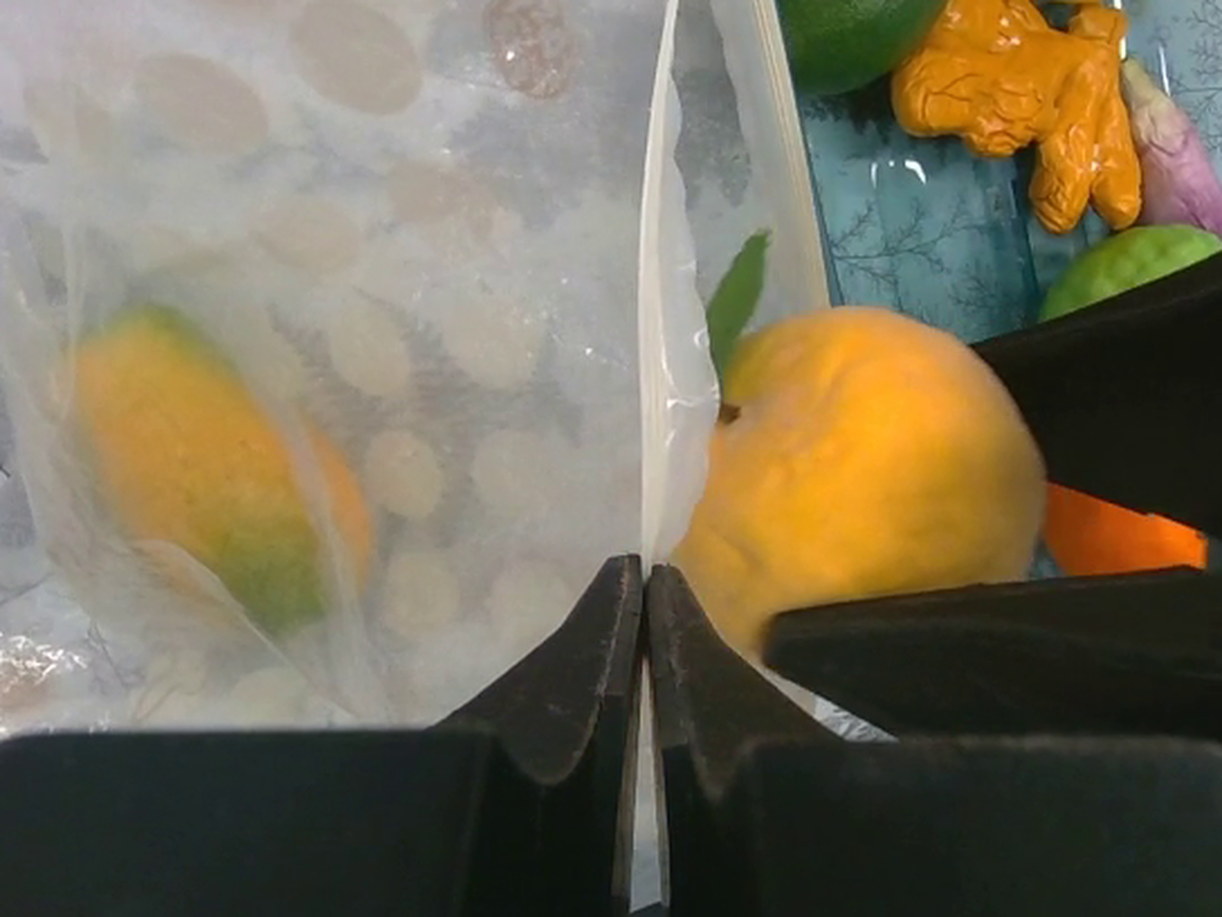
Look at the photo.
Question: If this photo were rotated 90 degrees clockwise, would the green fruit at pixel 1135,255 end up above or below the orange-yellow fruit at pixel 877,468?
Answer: below

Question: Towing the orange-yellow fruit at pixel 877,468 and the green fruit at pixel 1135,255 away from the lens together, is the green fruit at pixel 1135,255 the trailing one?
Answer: no

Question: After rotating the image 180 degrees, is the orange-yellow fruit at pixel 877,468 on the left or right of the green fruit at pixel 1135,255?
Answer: right

